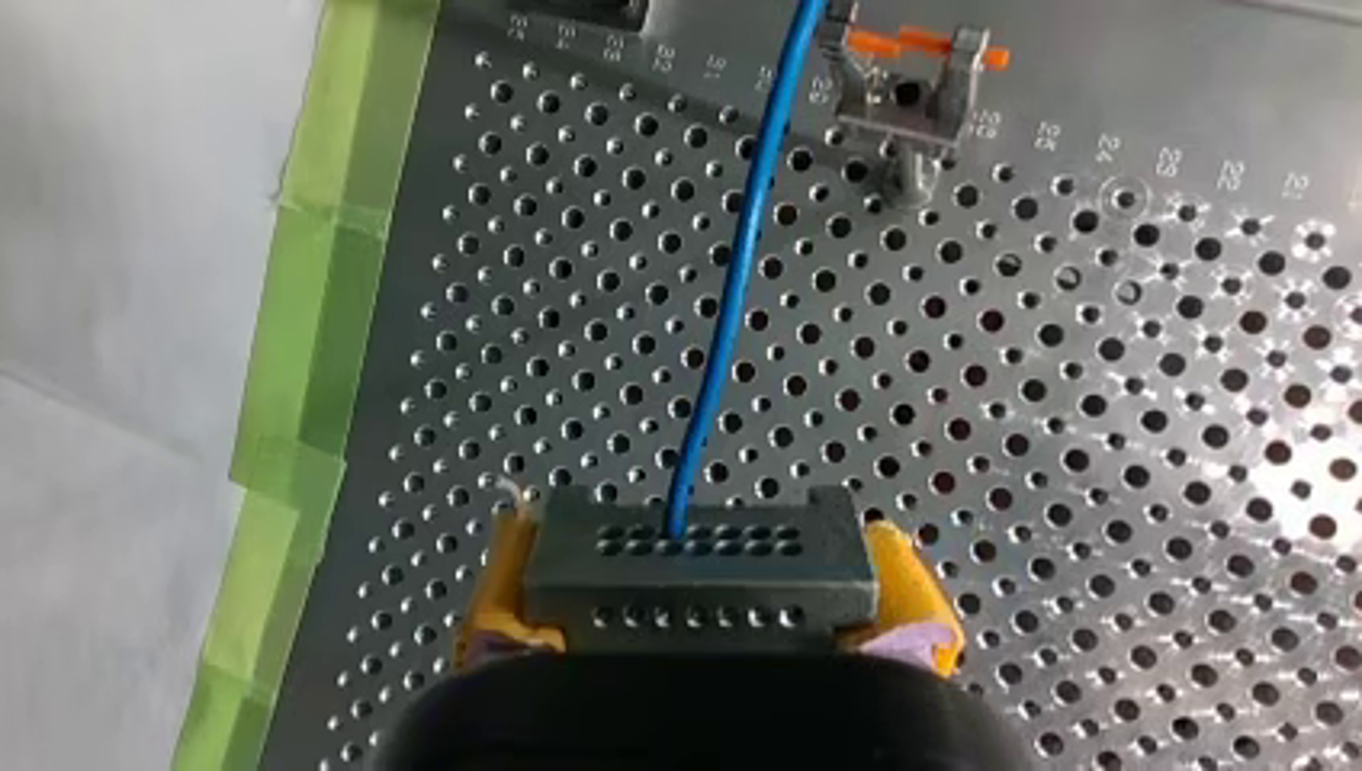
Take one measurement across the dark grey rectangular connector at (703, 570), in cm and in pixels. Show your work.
Actual span ~ 4.1 cm
Opposite edges: (528, 570), (872, 570)
Span in pixels = 872 - 528 = 344 px
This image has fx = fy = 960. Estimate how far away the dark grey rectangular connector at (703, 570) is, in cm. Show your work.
Distance from the camera = focal length * actual span / span in pixels = 960 * 4.1 / 344 = 11.4 cm
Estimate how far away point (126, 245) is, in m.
0.422
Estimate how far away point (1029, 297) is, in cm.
34.1
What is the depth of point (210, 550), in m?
0.421
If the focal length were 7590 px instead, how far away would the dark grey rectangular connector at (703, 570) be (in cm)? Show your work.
Distance from the camera = focal length * actual span / span in pixels = 7590 * 4.1 / 344 = 90.5 cm
